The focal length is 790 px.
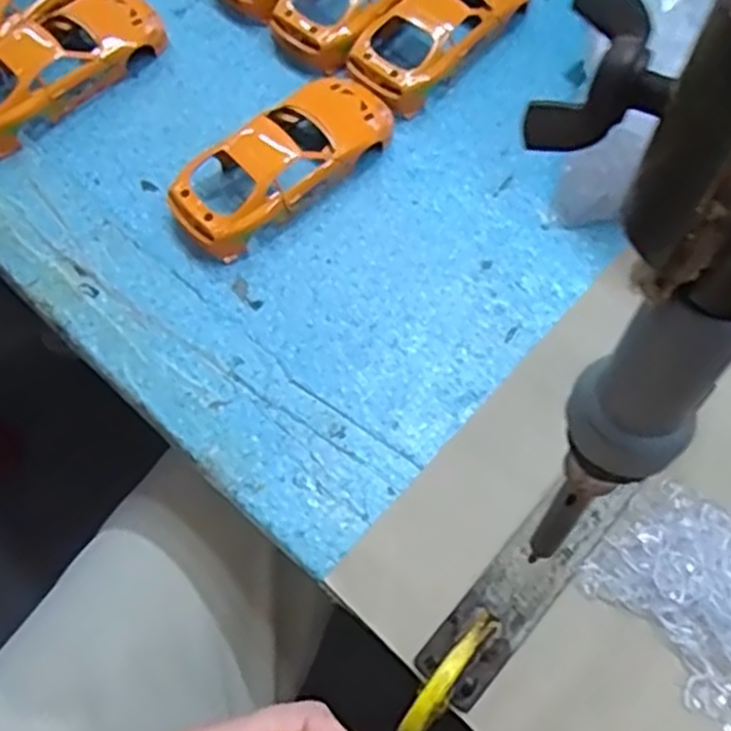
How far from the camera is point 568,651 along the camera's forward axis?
337 millimetres

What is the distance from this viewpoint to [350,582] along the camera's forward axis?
34.8 cm

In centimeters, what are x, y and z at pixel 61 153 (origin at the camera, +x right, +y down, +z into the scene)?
(-17.2, -12.0, 43.7)

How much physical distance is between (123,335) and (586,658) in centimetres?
25.9

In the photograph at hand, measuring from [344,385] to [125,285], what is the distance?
4.94 inches

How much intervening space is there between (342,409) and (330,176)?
0.430 feet

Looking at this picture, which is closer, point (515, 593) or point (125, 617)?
point (515, 593)

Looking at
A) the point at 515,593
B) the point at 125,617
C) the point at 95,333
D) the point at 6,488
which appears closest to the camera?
the point at 515,593

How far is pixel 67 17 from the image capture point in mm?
460

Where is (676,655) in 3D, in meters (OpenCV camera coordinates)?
(0.127, 0.119, 0.333)

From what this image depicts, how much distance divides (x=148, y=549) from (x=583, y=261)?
0.28 m

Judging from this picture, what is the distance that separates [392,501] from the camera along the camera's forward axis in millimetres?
362

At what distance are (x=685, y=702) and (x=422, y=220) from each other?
25.2 cm

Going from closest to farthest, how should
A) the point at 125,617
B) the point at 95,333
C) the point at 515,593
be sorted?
the point at 515,593 < the point at 95,333 < the point at 125,617

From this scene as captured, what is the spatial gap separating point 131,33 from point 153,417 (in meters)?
0.24

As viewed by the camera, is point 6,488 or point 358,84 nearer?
point 358,84

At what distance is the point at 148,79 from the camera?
459mm

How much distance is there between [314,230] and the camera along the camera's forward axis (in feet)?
1.37

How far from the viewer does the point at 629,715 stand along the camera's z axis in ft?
1.08

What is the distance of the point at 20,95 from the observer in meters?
0.42

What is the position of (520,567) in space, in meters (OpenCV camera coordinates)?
(0.067, 0.087, 0.347)

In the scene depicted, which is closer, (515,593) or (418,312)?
(515,593)

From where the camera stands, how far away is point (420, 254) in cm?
41.3
